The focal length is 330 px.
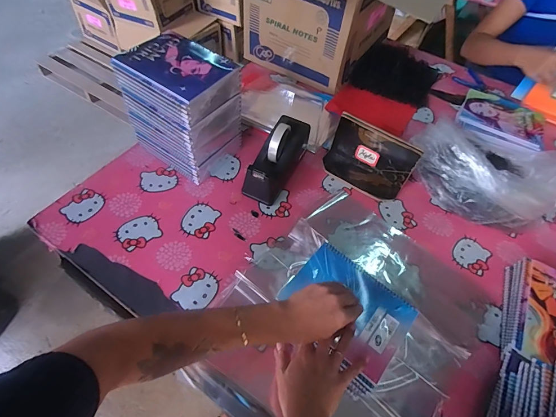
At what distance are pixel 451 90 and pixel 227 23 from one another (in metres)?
1.726

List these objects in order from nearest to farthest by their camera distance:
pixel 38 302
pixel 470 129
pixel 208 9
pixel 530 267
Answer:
pixel 530 267 < pixel 470 129 < pixel 38 302 < pixel 208 9

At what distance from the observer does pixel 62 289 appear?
1477mm

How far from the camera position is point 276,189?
0.728 meters

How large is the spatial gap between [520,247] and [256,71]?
86.3 centimetres

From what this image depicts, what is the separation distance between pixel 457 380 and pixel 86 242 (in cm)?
72.6

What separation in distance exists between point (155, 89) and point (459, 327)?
2.359 ft

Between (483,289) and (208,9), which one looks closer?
(483,289)

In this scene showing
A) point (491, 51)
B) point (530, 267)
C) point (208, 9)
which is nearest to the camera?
point (530, 267)

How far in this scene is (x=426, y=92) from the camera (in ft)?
3.346

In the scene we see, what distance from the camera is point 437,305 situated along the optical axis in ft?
2.086

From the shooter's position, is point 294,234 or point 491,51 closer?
point 294,234

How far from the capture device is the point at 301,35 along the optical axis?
35.67 inches

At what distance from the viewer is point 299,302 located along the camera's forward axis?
0.471 metres

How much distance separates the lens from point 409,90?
1.017m

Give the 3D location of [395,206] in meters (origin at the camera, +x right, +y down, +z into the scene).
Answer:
(0.273, -0.005, 0.759)

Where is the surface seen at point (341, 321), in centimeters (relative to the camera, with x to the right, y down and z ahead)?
(9.0, 16.0, 46.5)

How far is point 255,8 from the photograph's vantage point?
36.52 inches

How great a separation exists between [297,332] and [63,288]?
4.730ft

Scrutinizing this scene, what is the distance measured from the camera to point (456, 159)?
0.697 metres

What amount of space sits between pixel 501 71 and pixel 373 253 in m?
0.871

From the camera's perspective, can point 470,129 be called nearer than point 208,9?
Yes

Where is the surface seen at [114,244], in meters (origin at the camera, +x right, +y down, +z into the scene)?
(-0.328, 0.072, 0.652)
